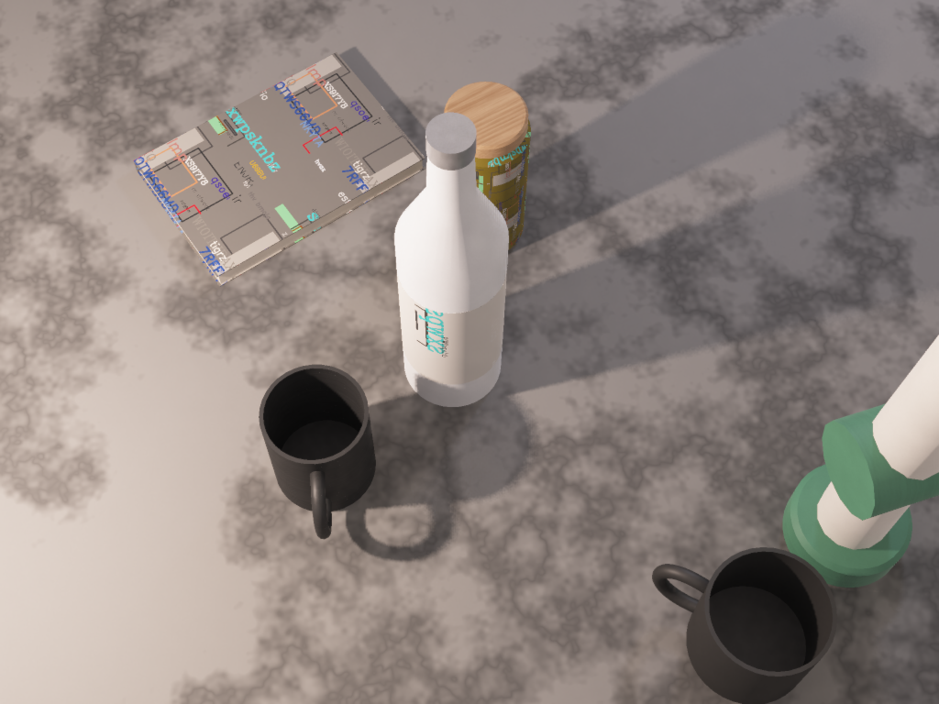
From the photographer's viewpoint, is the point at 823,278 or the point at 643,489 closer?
the point at 643,489

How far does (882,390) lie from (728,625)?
0.765 feet

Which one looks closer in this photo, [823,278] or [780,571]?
[780,571]

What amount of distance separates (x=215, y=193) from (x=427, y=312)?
11.29 inches

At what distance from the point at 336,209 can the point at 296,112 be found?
0.338 feet

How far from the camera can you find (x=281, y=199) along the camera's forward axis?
3.654ft

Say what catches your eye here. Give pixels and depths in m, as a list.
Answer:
- book (279,167): 1.128 m

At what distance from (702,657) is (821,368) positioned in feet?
0.881

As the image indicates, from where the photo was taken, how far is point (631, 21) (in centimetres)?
122.4

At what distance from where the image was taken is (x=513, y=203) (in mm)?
1047

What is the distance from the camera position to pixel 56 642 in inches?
37.80

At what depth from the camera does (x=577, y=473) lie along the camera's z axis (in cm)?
102.2

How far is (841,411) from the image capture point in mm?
1048

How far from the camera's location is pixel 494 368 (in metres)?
1.026

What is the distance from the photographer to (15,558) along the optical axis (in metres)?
0.988

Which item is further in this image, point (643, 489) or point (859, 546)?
point (643, 489)

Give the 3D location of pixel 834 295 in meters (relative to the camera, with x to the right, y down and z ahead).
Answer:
(0.296, -0.046, 1.095)

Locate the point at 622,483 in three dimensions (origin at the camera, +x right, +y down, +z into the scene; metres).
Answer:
(0.115, 0.099, 1.019)
